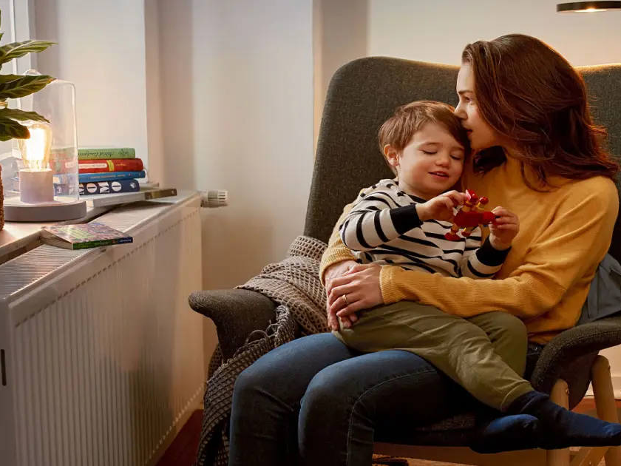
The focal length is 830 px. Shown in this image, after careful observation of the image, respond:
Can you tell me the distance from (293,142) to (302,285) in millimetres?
841

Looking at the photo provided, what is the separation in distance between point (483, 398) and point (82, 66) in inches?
59.3

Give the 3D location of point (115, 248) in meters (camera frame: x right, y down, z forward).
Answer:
(-0.38, 0.03, 1.62)

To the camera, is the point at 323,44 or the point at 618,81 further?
the point at 323,44

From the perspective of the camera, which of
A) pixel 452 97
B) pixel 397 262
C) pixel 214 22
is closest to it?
pixel 397 262

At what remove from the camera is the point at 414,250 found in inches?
61.5

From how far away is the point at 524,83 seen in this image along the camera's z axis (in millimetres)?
1585

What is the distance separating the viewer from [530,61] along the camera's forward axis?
62.6 inches

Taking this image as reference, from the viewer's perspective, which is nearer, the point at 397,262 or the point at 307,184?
the point at 397,262

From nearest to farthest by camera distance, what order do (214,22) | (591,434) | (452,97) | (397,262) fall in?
1. (591,434)
2. (397,262)
3. (452,97)
4. (214,22)

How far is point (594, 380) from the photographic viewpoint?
157 cm

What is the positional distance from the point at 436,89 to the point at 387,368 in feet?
2.61

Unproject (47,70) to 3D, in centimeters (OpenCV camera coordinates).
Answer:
(-72, -45, 227)

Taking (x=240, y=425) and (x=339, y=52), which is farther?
(x=339, y=52)

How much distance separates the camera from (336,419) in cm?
130

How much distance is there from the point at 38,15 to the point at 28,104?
33 cm

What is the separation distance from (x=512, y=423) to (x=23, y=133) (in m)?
0.97

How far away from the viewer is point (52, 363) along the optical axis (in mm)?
1316

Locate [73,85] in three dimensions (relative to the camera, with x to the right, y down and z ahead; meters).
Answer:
(-0.59, -0.37, 2.05)

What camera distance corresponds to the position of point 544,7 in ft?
8.42

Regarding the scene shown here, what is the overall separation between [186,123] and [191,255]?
457 millimetres

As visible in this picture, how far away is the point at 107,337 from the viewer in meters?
1.59

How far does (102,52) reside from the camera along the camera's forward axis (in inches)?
90.1
